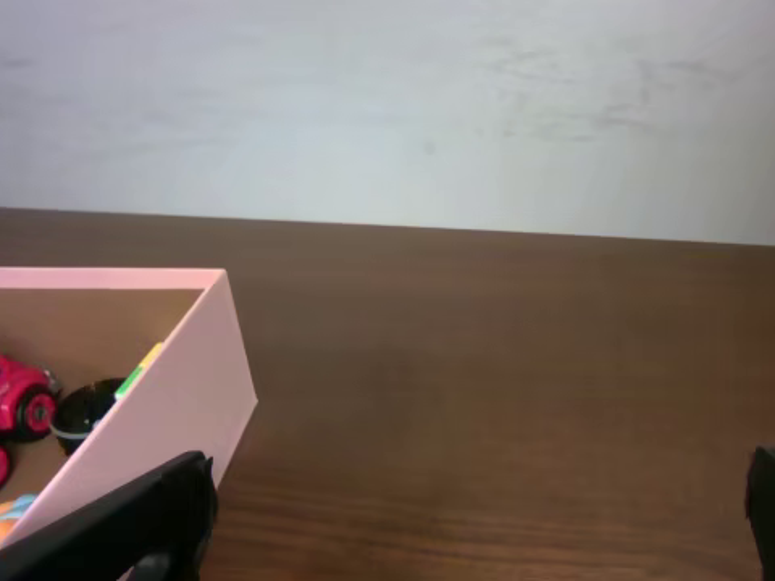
Question: To grab the red toy car, do I steer left or right?
(A) left (B) right
Answer: A

Question: What's the forward offset of the red toy car from the fingertips along the tool axis?
(A) 9 cm (B) 18 cm
Answer: B

